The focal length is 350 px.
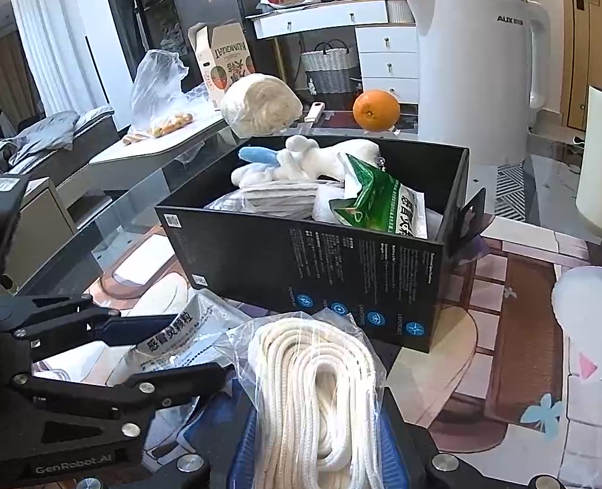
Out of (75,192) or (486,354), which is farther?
(75,192)

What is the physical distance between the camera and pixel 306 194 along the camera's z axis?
0.717 ft

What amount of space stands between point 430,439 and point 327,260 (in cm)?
10.4

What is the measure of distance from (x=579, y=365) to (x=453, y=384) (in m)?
0.083

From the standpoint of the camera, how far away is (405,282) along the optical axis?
0.154 metres

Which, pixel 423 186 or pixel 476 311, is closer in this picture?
pixel 476 311

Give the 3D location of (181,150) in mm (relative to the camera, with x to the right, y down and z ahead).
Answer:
(-359, -294, 993)

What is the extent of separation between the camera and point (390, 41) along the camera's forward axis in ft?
5.415

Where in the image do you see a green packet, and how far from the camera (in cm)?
[380,197], 18.9 cm

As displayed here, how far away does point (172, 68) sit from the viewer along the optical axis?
107.5 cm

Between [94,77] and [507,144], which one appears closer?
[507,144]

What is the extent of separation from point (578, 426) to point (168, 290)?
290 mm

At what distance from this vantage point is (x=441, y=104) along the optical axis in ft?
1.178

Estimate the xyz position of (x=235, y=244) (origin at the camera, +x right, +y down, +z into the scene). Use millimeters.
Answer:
(-37, -1, 196)

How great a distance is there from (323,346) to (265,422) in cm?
3.2

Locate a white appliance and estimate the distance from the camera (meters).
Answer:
(477, 61), 0.300 meters

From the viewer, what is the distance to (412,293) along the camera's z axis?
15.5 centimetres

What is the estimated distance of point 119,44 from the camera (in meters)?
2.409

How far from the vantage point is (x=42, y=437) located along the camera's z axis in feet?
0.297
